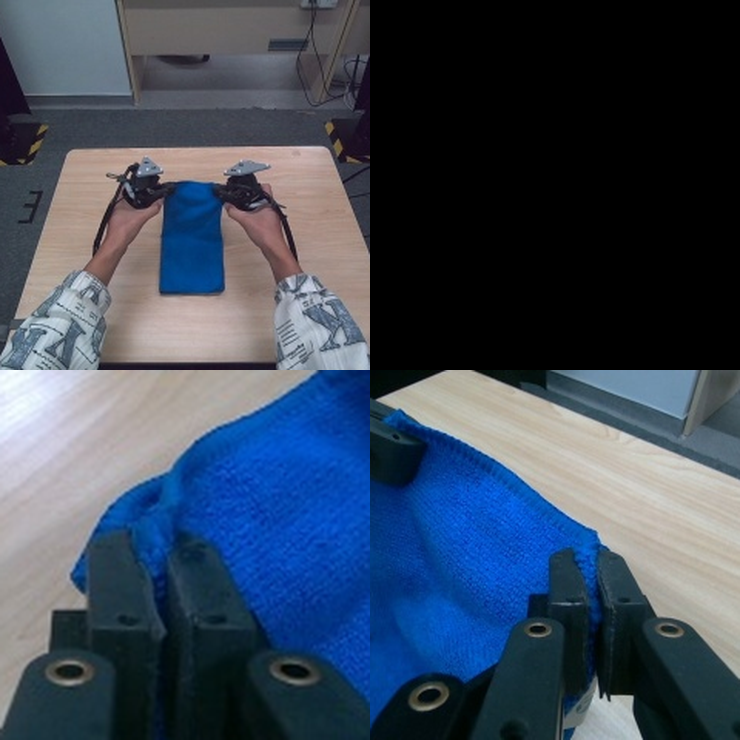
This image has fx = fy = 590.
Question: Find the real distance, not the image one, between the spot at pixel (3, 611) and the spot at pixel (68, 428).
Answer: 12 cm

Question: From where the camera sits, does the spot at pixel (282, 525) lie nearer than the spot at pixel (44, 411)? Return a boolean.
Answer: True

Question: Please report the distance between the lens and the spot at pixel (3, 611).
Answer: 24 cm

